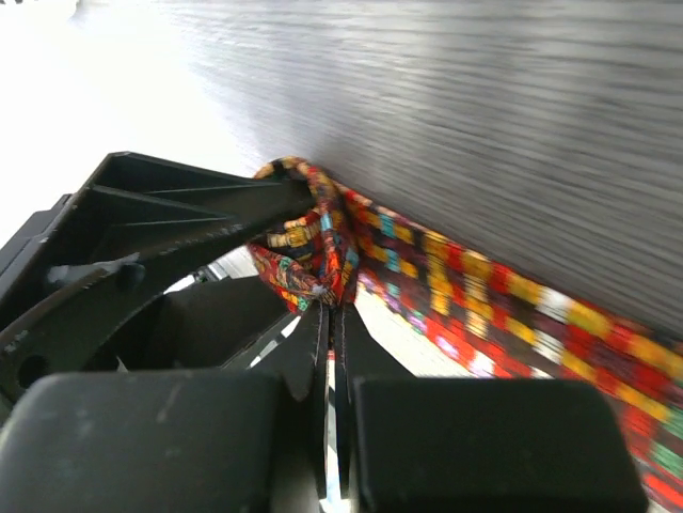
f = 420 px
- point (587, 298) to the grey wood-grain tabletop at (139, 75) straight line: 38.3 cm.
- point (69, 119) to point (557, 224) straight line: 72.4 cm.
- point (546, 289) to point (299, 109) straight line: 11.1 cm.
